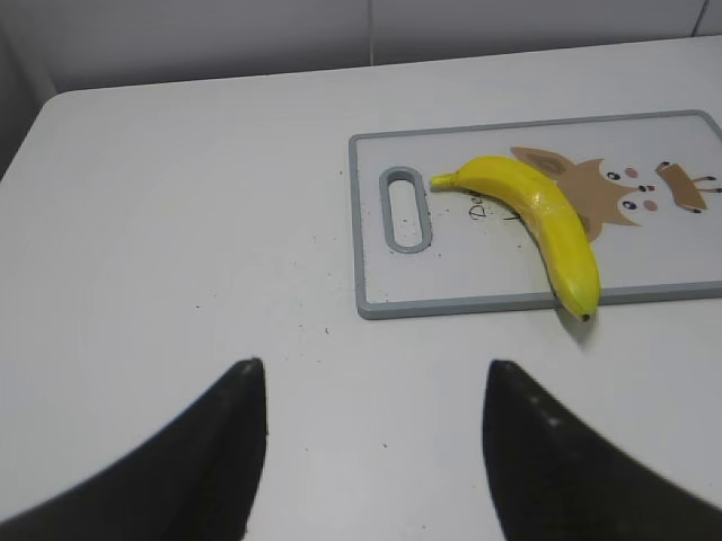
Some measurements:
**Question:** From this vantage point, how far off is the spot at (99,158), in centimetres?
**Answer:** around 58.5 centimetres

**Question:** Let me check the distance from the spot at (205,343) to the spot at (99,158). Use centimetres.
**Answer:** around 27.9 centimetres

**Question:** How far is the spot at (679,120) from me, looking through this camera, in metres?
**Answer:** around 0.573 metres

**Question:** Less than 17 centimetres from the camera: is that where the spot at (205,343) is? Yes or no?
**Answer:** no

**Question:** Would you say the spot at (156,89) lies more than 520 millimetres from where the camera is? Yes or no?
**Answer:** yes

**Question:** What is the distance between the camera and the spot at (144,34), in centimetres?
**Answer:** around 68.0 centimetres

